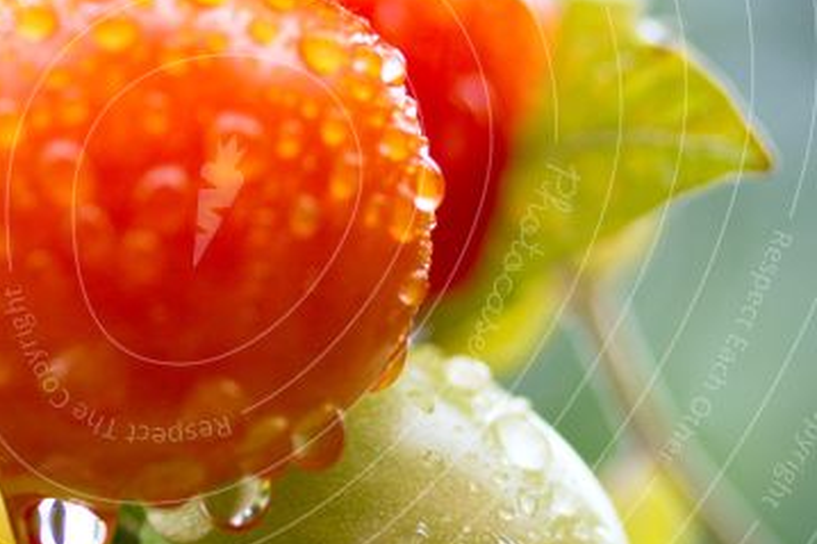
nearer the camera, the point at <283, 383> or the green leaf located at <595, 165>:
point at <283, 383>
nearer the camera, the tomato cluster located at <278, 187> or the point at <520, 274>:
tomato cluster located at <278, 187>
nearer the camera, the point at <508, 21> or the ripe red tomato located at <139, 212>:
ripe red tomato located at <139, 212>
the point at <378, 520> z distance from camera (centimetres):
13
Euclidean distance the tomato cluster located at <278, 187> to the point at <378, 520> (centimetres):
2
